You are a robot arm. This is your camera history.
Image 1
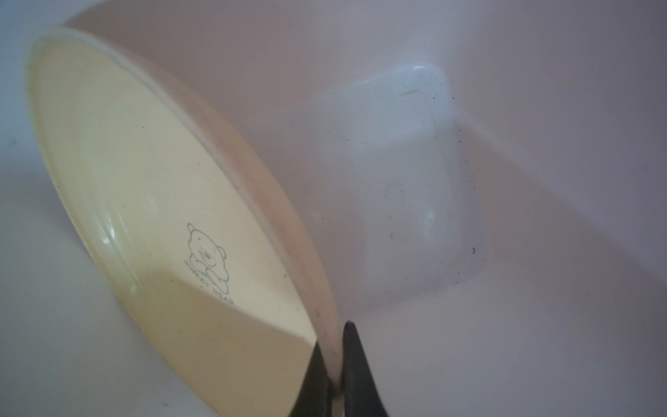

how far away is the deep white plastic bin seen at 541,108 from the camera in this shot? approximately 18.9 cm
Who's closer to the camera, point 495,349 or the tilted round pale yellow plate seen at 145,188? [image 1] the tilted round pale yellow plate seen at 145,188
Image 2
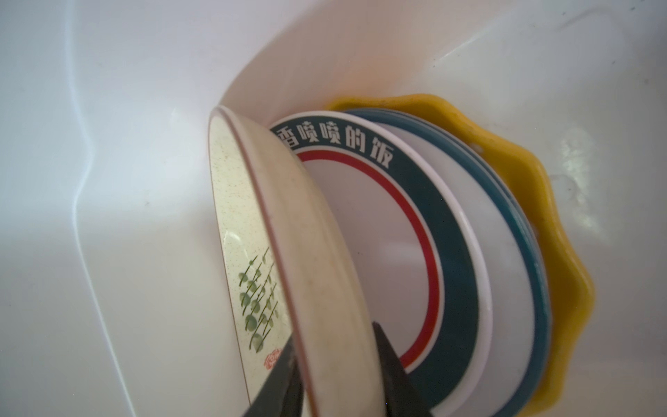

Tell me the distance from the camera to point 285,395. approximately 6.1 cm
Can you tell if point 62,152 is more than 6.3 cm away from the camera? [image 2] yes
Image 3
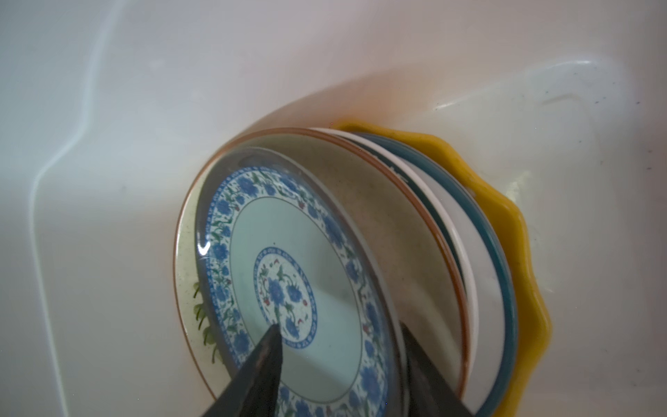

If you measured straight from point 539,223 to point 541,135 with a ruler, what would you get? approximately 4.9 cm
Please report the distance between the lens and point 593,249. approximately 13.6 cm
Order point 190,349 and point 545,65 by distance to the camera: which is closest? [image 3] point 545,65
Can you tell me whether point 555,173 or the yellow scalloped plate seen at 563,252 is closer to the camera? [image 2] the yellow scalloped plate seen at 563,252
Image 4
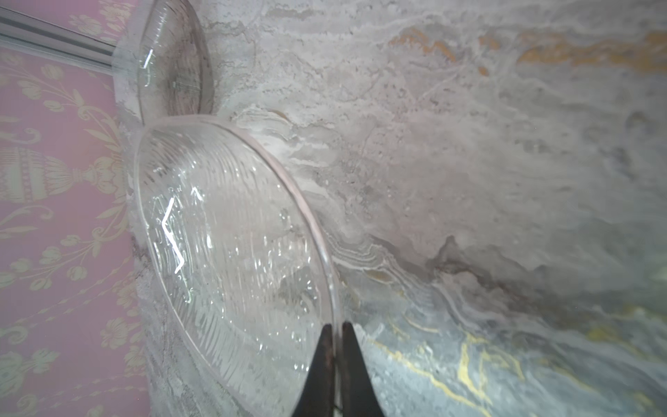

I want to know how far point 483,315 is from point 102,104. approximately 64.9 cm
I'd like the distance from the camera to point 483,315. approximately 9.7 cm
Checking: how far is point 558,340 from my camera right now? approximately 8.4 cm
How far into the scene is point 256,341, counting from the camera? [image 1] approximately 14.2 cm
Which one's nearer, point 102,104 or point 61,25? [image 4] point 61,25
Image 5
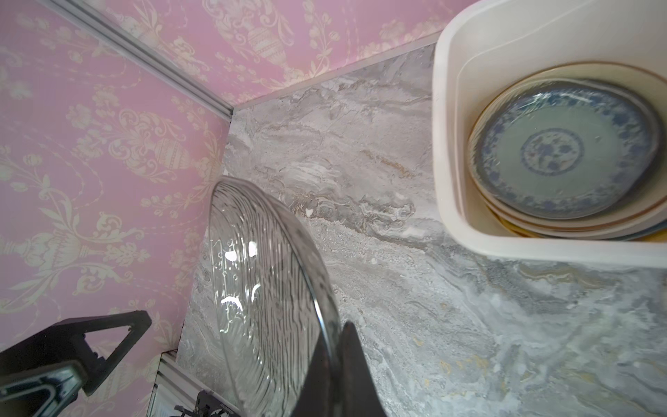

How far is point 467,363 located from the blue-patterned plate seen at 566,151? approximately 27.0 cm
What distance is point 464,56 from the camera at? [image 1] approximately 19.2 cm
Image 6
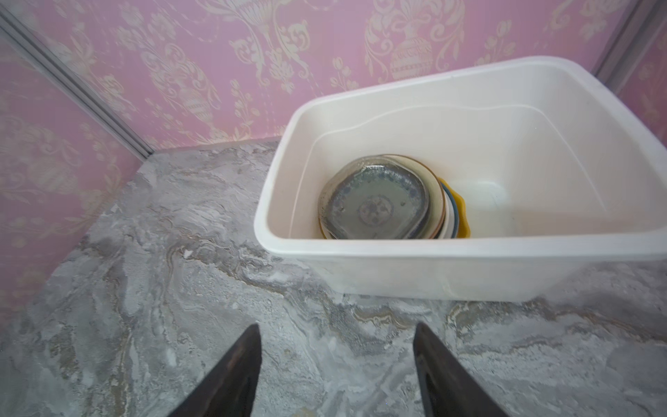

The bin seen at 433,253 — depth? approximately 16.9 cm
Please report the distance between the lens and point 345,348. approximately 31.0 cm
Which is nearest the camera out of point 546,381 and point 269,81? point 546,381
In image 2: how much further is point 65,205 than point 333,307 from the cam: approximately 5.5 cm
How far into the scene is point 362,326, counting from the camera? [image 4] approximately 13.3 cm
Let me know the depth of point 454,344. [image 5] approximately 32.2 cm
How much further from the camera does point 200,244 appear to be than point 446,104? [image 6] approximately 17.5 cm
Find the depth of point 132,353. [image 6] approximately 38.5 cm
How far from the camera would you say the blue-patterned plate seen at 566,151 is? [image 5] approximately 26.3 cm
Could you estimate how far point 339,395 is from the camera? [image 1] approximately 6.2 cm
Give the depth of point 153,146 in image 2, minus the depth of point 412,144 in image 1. -7.4 cm
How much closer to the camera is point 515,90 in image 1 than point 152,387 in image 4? 20.1 cm
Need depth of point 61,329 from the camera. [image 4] approximately 38.7 cm
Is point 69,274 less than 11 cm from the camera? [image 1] no
